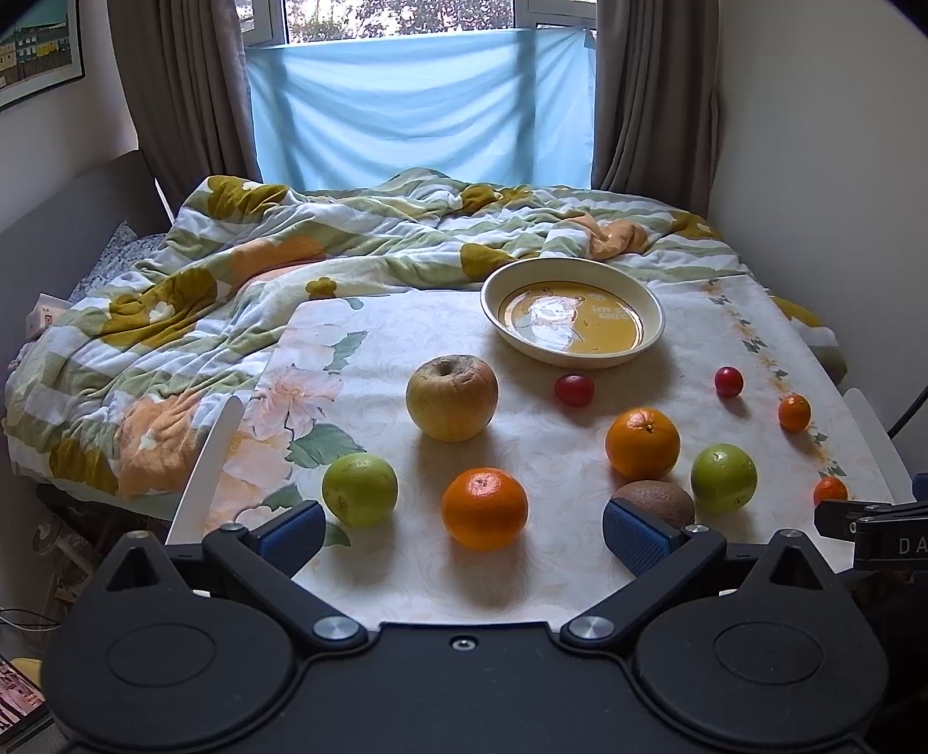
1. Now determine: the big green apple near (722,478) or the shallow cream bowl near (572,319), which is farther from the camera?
the shallow cream bowl
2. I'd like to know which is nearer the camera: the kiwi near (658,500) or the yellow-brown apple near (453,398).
the kiwi
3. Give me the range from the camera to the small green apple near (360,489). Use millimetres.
approximately 270 mm
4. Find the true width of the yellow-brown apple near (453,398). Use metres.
approximately 0.069 m
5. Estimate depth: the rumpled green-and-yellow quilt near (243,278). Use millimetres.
approximately 882 mm
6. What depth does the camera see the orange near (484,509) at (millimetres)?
approximately 260 mm
